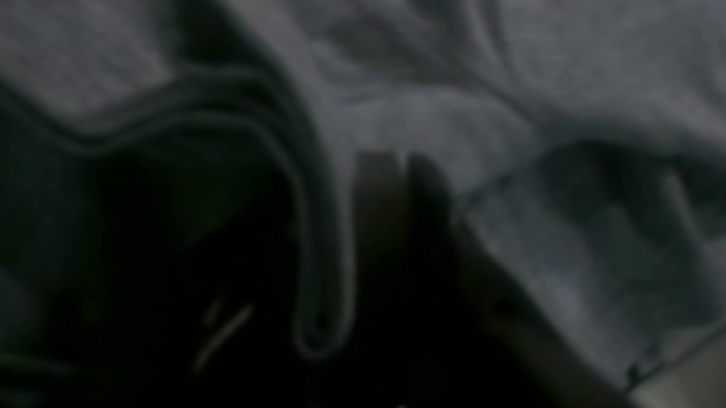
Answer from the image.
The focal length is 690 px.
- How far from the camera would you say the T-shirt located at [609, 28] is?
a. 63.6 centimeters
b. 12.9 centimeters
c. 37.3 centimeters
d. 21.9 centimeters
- d. 21.9 centimeters
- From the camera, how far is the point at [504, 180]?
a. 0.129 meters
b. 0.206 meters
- b. 0.206 meters
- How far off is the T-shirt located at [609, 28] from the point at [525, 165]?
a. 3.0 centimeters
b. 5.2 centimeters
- b. 5.2 centimeters
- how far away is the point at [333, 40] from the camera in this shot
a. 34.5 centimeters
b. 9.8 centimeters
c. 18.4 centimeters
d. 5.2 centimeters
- c. 18.4 centimeters
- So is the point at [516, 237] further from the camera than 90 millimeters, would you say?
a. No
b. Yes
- b. Yes
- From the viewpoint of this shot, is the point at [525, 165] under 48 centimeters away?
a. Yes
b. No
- a. Yes
